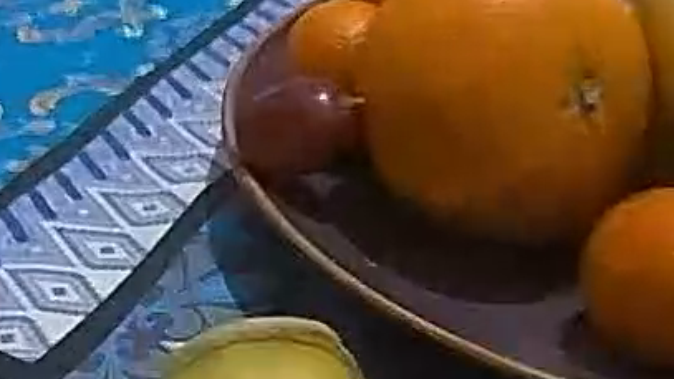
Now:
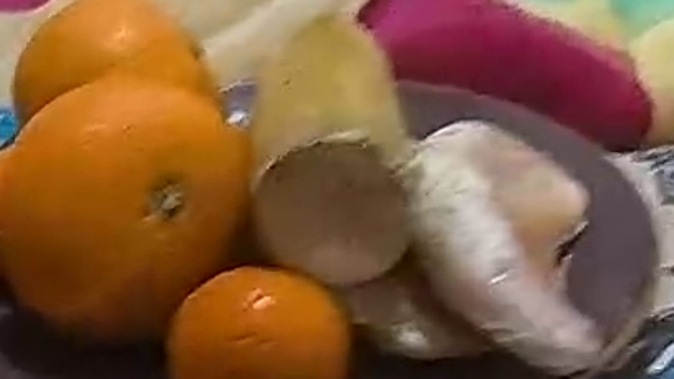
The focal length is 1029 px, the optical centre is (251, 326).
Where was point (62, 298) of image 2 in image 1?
[440, 183]
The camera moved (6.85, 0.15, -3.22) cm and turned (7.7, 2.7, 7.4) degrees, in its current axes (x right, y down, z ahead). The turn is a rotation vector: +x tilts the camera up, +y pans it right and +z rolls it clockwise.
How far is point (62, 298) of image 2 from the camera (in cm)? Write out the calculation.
Match in image 1: (440, 183)
Lens distortion: small
With the camera's turn undone = (440, 183) rotated by (-7.7, -2.7, -7.4) degrees = (378, 303)
Parallax in x = 378 - 62 = 316 px
Pixels from centre = 378 - 251 = 127 px
Depth = (focal length * move right - pixels from centre * move ahead) / parallax = (1029 * 6.85 - 127 * (-3.22)) / 316 = (7048.65 - (-408.94)) / 316 = 7457.59 / 316 = 23.6 cm
